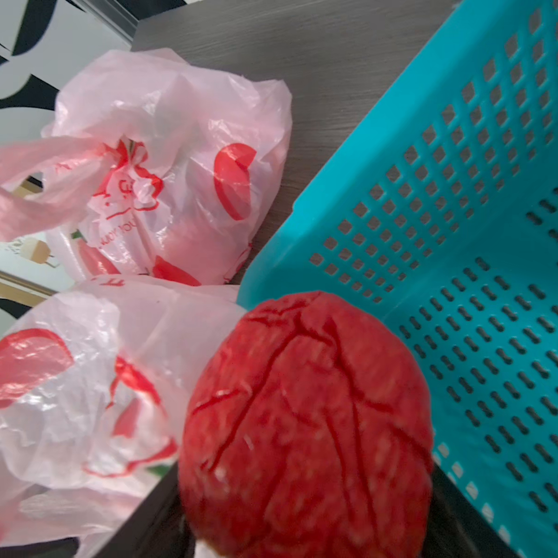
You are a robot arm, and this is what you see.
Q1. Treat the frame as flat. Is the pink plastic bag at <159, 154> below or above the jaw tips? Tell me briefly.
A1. The pink plastic bag at <159, 154> appears above the jaw tips in the frame.

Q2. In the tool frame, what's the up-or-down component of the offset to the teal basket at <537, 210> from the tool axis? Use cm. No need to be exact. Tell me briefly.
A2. Should be 4 centimeters up.

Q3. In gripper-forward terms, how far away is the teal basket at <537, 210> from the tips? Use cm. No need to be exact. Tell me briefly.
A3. Approx. 12 centimeters.

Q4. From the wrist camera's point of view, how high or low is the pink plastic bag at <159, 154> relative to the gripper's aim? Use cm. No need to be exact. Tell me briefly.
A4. Offset is 7 centimeters up.

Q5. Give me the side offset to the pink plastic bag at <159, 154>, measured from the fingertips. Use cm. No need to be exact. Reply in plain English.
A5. 10 centimeters to the left to line up with the pink plastic bag at <159, 154>.

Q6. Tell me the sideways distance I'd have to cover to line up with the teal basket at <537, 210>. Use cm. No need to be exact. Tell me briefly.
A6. It's 13 centimeters to the right.

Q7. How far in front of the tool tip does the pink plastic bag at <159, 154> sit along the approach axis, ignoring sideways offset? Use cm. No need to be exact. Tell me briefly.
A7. About 15 centimeters along the axis.

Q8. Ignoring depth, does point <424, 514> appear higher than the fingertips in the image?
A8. No.

